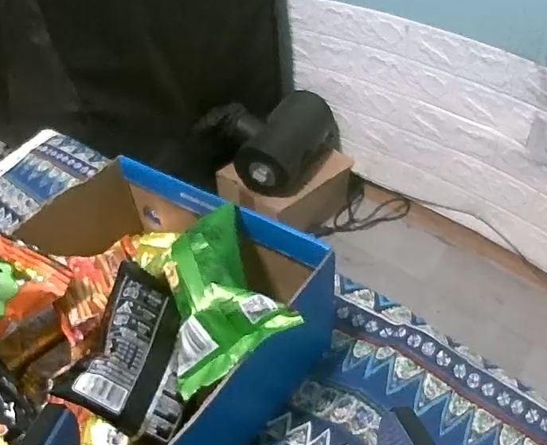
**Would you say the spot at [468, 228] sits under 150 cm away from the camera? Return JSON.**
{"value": true}

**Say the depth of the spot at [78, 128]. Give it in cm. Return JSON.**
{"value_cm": 70.3}

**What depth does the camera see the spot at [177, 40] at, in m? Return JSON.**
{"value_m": 0.755}

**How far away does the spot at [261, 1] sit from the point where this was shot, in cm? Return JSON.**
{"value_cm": 85.1}

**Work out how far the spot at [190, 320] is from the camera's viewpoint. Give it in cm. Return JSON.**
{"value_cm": 26.2}

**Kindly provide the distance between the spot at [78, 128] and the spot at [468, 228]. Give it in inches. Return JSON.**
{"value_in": 29.4}

